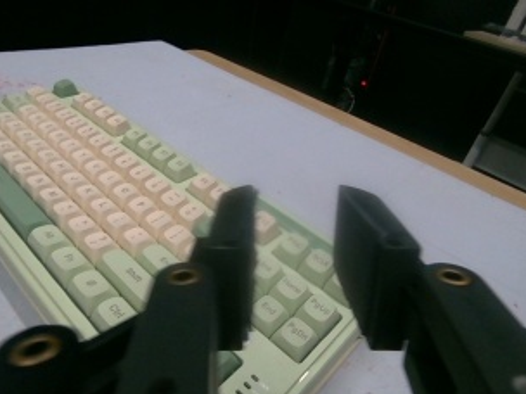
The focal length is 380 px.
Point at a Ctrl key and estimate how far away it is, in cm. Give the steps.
Position in the image: (106, 311)
Opposite edges: (92, 321), (127, 304)
Apparent size = sqrt((127 - 92)^2 + (321 - 304)^2) = 39 px
True size ≈ 1.8 cm
Depth = focal length * true size / apparent size = 380 * 1.8 / 39 = 17.5 cm
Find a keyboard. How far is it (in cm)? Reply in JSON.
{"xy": [89, 201], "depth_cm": 24.3}
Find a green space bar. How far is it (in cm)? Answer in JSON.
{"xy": [23, 213], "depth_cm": 22.6}
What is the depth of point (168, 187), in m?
0.26
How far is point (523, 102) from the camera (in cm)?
140.4
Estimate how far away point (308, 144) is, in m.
0.44
